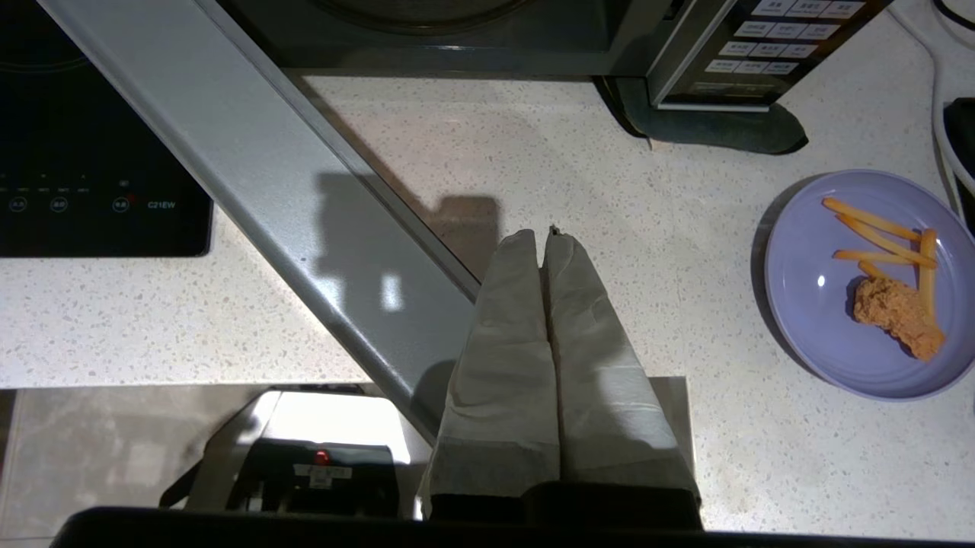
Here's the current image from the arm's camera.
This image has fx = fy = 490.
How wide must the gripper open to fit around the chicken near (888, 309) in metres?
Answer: 0.042 m
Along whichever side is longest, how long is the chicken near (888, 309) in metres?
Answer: 0.082 m
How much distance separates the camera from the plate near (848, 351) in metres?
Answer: 0.405 m
